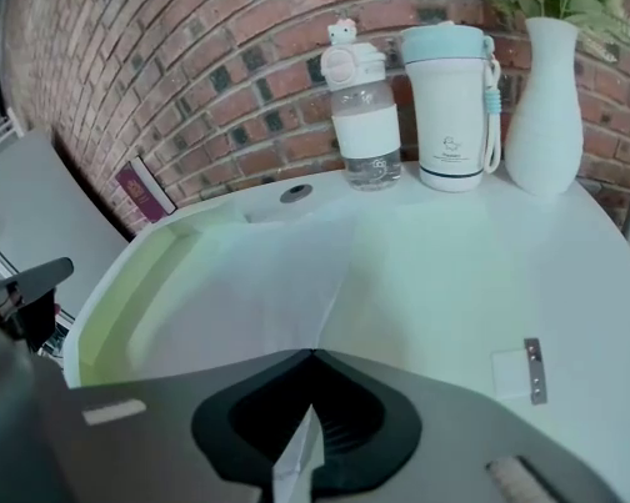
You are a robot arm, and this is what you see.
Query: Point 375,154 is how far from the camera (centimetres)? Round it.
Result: 20 cm from the camera.
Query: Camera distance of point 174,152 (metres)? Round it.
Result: Roughly 0.39 m from the viewpoint.
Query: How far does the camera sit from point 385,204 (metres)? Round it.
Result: Close to 0.22 m.
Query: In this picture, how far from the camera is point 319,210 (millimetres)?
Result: Depth: 248 mm.
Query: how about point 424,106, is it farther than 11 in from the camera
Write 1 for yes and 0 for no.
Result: 0
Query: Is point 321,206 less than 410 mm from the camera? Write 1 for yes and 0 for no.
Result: 1
